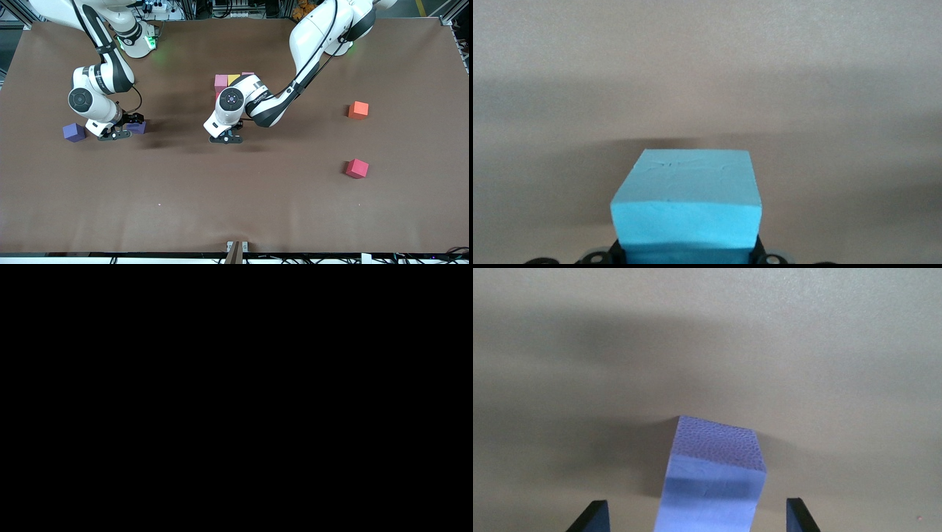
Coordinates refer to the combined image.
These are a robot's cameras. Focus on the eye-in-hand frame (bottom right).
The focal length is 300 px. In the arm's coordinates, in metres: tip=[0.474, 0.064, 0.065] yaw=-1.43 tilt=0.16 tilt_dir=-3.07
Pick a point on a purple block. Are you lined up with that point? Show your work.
Purple block: pixel (713, 481)
Spot straight below the gripper: (699, 489)
Error right in the image ≈ 0.008 m
Error up in the image ≈ 0.005 m
Image right, in the arm's axes = (cos(yaw), sin(yaw)) = (cos(-1.43), sin(-1.43)) = (0.140, -0.990)
Image up, in the arm's axes = (-sin(yaw), cos(yaw)) = (0.990, 0.140)
Move = error right × image right + error up × image up = 0.008 × (0.140, -0.990) + 0.005 × (0.990, 0.140) = (0.006, -0.007) m
Goal = tip + move = (0.474, 0.064) + (0.006, -0.007) = (0.480, 0.057) m
Distance to move = √(0.006² + (-0.007)²) = 0.009 m
Lined up (within 0.02 m)? 0.009 < 0.02, so yes
